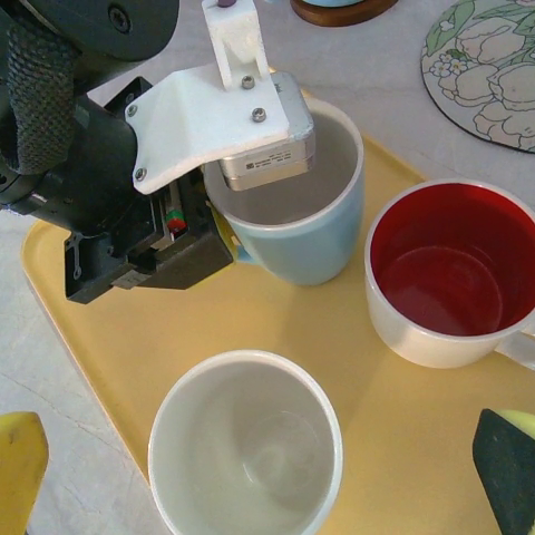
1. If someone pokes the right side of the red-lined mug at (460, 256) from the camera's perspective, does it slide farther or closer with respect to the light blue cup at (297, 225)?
closer
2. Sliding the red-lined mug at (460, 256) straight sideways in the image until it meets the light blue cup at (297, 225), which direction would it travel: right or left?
left
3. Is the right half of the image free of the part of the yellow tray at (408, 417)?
no
